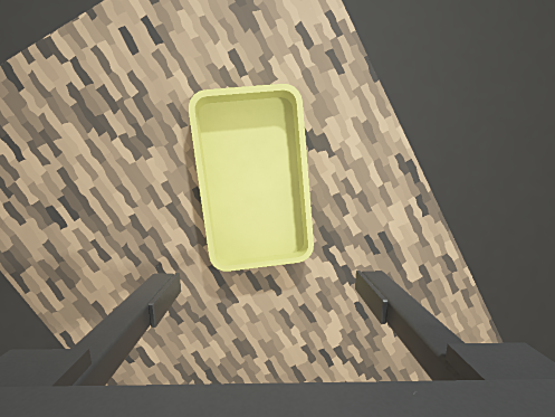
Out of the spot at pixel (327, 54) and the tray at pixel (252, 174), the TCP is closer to the tray.
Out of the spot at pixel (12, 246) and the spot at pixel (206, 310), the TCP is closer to the spot at pixel (206, 310).
